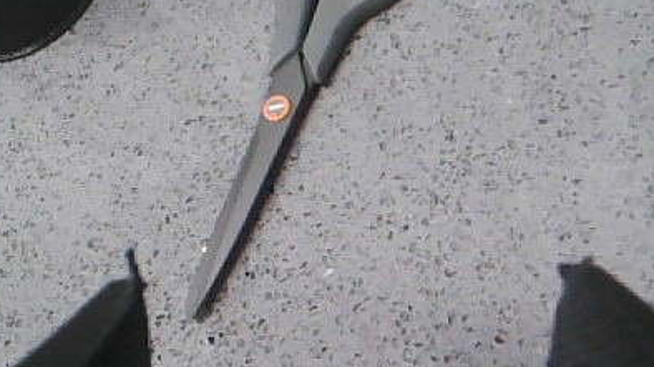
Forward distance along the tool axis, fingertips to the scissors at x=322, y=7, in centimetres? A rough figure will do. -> 21 centimetres.
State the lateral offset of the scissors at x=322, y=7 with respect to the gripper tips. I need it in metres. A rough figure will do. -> 0.01 metres left.
